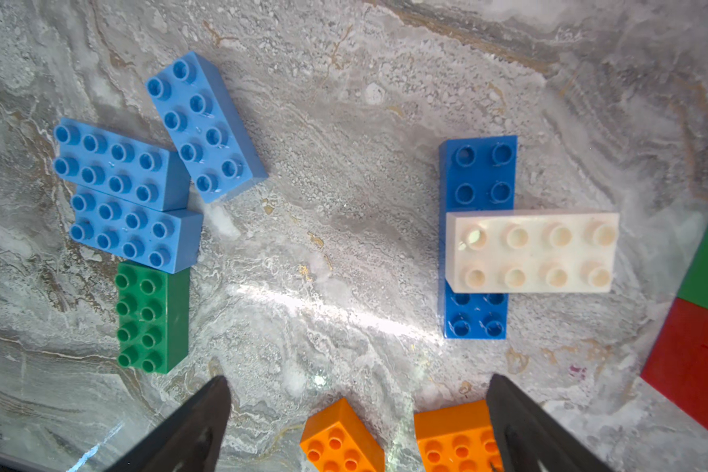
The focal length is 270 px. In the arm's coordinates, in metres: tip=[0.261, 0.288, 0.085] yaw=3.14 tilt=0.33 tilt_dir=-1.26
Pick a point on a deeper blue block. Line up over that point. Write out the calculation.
Deeper blue block: at (187, 89)
Spot straight below the gripper: (370, 306)
Gap right in the image ≈ -0.092 m
Gap up in the image ≈ 0.112 m
Image right, in the arm's axes = (cos(yaw), sin(yaw)) = (cos(3.14), sin(3.14)) = (-1.000, 0.002)
Image up, in the arm's axes = (-sin(yaw), cos(yaw)) = (-0.002, -1.000)
Move = gap right × image right + gap up × image up = -0.092 × (-1.000, 0.002) + 0.112 × (-0.002, -1.000) = (0.092, -0.112) m
Target = tip + move = (0.261, 0.288) + (0.092, -0.112) = (0.353, 0.176) m
Length of the move = √(0.092² + (-0.112)²) = 0.145 m
Lined up before moving (within 0.02 m)? 0.145 ≥ 0.02, so no
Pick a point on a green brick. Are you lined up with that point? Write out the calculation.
Green brick: at (152, 305)
Spot straight below the gripper: (370, 306)
Gap right in the image ≈ -0.127 m
Gap up in the image ≈ 0.004 m
Image right, in the arm's axes = (cos(yaw), sin(yaw)) = (cos(3.14), sin(3.14)) = (-1.000, 0.002)
Image up, in the arm's axes = (-sin(yaw), cos(yaw)) = (-0.002, -1.000)
Move = gap right × image right + gap up × image up = -0.127 × (-1.000, 0.002) + 0.004 × (-0.002, -1.000) = (0.127, -0.004) m
Target = tip + move = (0.261, 0.288) + (0.127, -0.004) = (0.388, 0.284) m
Length of the move = √(0.127² + (-0.004)²) = 0.127 m
Lined up (within 0.02 m)? 0.127 ≥ 0.02, so no
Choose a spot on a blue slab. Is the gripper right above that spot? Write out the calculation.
Blue slab: at (123, 167)
Spot straight below the gripper: (370, 306)
Gap right in the image ≈ -0.135 m
Gap up in the image ≈ 0.077 m
Image right, in the arm's axes = (cos(yaw), sin(yaw)) = (cos(3.14), sin(3.14)) = (-1.000, 0.002)
Image up, in the arm's axes = (-sin(yaw), cos(yaw)) = (-0.002, -1.000)
Move = gap right × image right + gap up × image up = -0.135 × (-1.000, 0.002) + 0.077 × (-0.002, -1.000) = (0.135, -0.077) m
Target = tip + move = (0.261, 0.288) + (0.135, -0.077) = (0.396, 0.211) m
Length of the move = √(0.135² + (-0.077)²) = 0.155 m
Lined up (within 0.02 m)? 0.155 ≥ 0.02, so no
